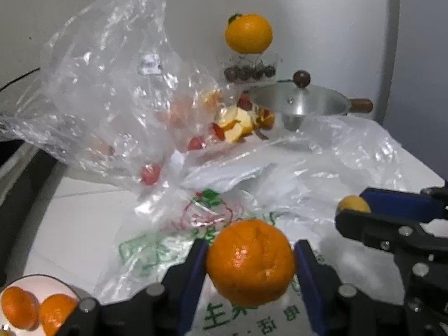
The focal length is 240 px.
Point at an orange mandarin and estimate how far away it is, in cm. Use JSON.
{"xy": [250, 261], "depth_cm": 9.7}
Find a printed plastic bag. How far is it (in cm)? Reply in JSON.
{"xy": [247, 319], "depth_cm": 16.1}
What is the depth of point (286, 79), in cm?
60.6
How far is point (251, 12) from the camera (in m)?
0.461
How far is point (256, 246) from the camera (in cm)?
10.0
